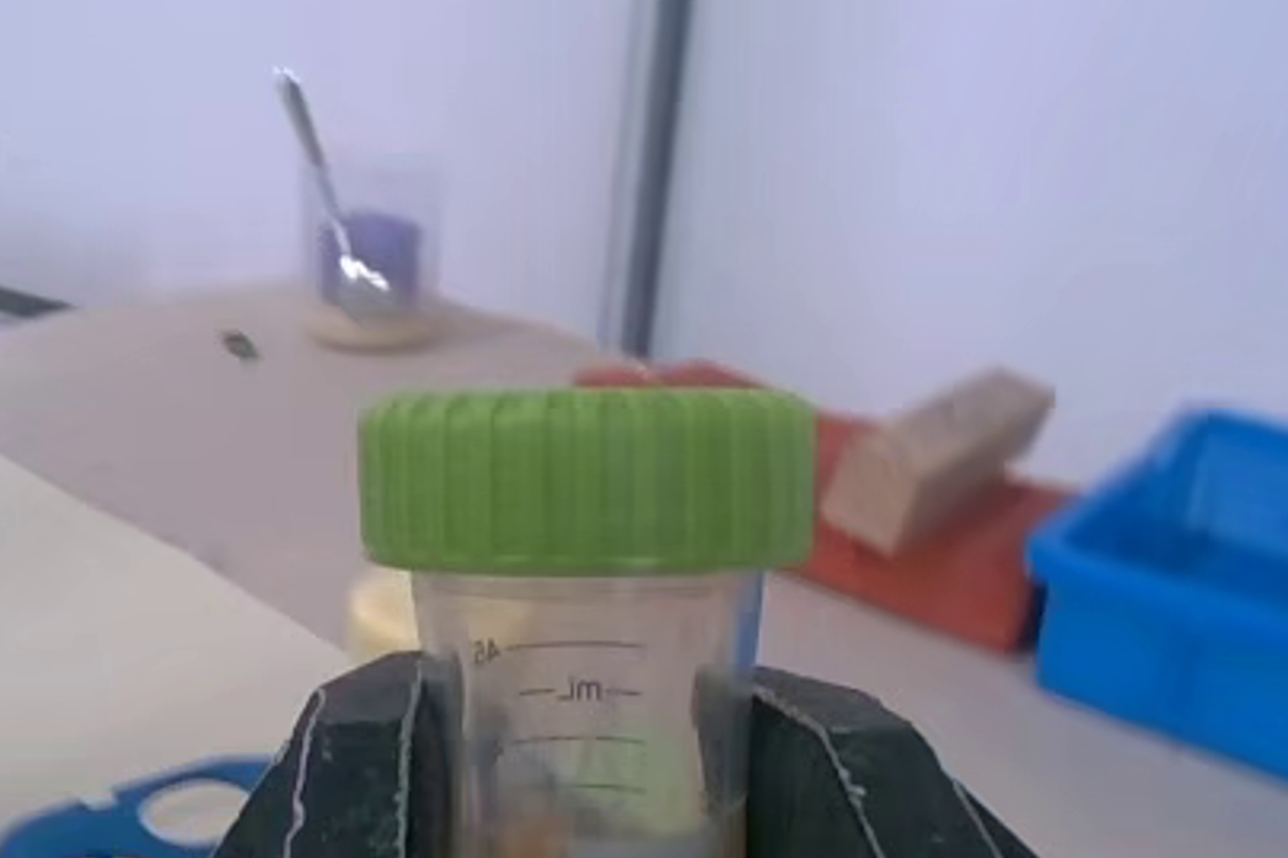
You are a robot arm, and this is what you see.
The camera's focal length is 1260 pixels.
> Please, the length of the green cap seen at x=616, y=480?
0.031 m.
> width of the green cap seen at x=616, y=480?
0.012 m.
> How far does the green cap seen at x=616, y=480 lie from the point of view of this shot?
0.080 m.
